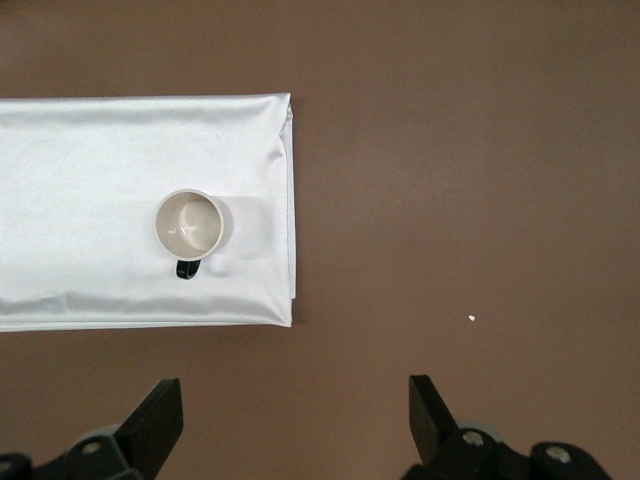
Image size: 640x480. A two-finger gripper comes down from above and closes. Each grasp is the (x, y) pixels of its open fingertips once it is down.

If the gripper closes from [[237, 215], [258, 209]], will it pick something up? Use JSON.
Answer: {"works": false, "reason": "misses"}

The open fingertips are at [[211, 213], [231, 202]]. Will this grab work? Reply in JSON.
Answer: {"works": true}

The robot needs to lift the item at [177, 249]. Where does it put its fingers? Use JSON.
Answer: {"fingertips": [[186, 212], [188, 174]]}

